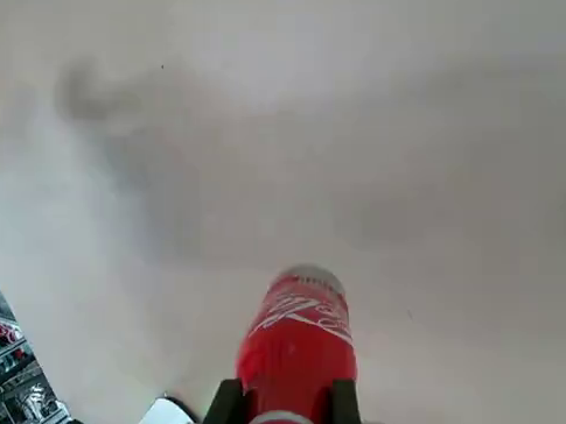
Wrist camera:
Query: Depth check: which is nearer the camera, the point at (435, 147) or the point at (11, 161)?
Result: The point at (435, 147).
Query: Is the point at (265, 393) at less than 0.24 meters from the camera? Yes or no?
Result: Yes.
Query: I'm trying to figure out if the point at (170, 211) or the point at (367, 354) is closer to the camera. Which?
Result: The point at (367, 354).
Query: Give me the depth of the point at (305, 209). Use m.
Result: 0.568 meters.
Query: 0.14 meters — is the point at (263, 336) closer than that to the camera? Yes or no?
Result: No.
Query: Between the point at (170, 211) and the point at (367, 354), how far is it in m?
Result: 0.373 meters.
